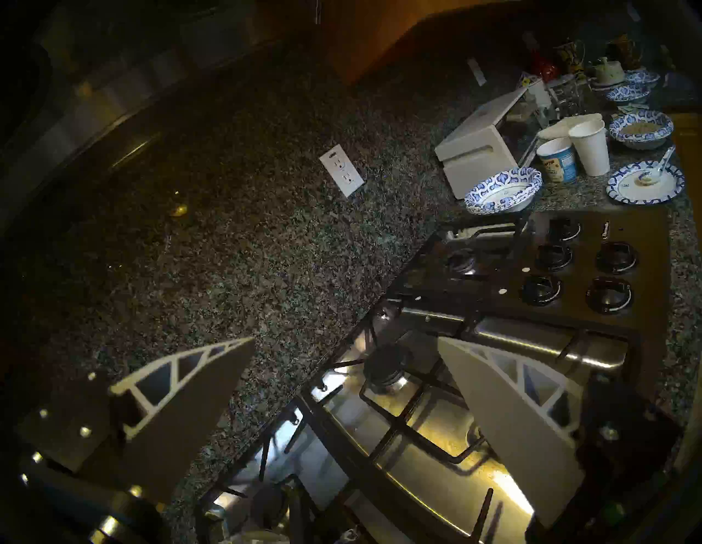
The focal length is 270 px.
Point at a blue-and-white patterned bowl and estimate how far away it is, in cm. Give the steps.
Location: (510, 184)
Edge pixels: (465, 195), (540, 186)
Apparent size = √((540 − 465)² + (195 − 186)²) = 76 px
True size ≈ 17.7 cm
Depth = focal length × true size ÷ apparent size = 270 × 17.7 ÷ 76 = 62.9 cm
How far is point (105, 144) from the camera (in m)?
0.356
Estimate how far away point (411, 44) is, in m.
0.574
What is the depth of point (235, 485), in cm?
41.7
